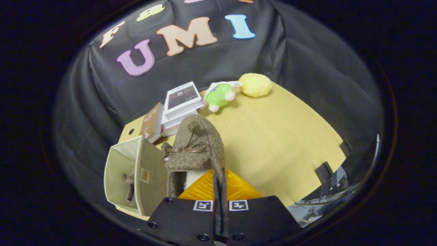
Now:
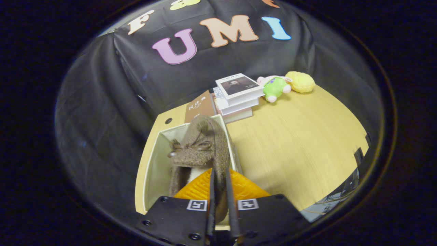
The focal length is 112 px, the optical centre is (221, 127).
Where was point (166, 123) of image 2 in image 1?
[129, 133]
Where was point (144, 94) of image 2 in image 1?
[112, 106]
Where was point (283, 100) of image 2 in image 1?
[230, 107]
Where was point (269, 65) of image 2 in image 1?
[228, 68]
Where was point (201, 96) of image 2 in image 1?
[153, 109]
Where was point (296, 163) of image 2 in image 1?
hidden
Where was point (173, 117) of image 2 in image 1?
[135, 127]
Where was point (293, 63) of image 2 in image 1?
[256, 63]
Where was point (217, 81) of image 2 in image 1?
[168, 92]
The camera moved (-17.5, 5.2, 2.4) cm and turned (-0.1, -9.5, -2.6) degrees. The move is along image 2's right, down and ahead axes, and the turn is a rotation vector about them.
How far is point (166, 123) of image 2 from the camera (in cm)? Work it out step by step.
Match in image 1: (129, 133)
Lens distortion: too large to triangulate
Depth ≈ 64.0 cm
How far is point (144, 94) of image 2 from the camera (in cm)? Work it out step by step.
Match in image 1: (112, 106)
Lens distortion: too large to triangulate
Depth ≈ 73.6 cm
